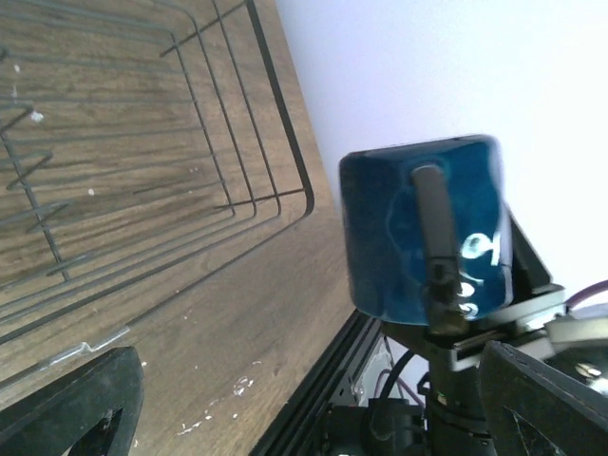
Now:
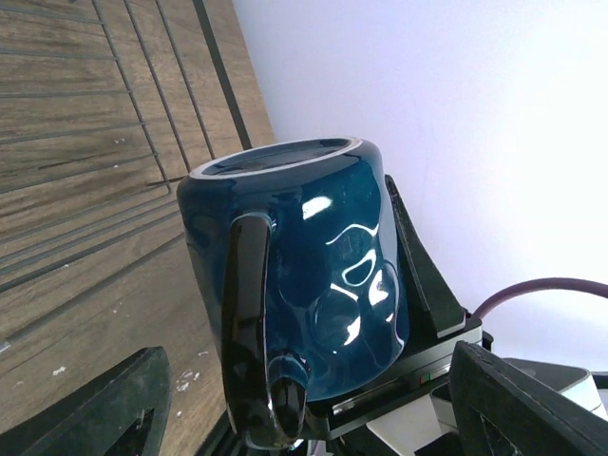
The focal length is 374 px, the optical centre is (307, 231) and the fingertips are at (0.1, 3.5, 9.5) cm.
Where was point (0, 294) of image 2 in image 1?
[103, 297]
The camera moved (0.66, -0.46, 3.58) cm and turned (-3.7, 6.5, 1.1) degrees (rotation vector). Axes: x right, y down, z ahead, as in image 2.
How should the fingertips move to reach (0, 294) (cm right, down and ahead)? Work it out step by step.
Same point in image 1: (103, 297)
Lens distortion: small
With the camera's turn undone = (103, 297) rotated by (3.7, -6.5, -1.1) degrees = (48, 281)
Parallax in x = 48 - 0 = 48 px
Pixels from centre = 48 - 307 = -259 px
Depth = (focal length * move right - pixels from centre * move ahead) / parallax = (374 * 0.66 - (-259) * 3.58) / 48 = (246.84 - (-927.22)) / 48 = 1174.06 / 48 = 24.5 cm
Right of the camera ~ -20.5 cm
Down from the camera ~ 4.2 cm
From the fingertips = (right, down, depth) - fingertips = (-20.5, 4.2, 24.5) - (0.1, 3.5, 9.5) = (-20.6, 0.7, 15.0) cm
Would the fingertips close on that exact spot? no
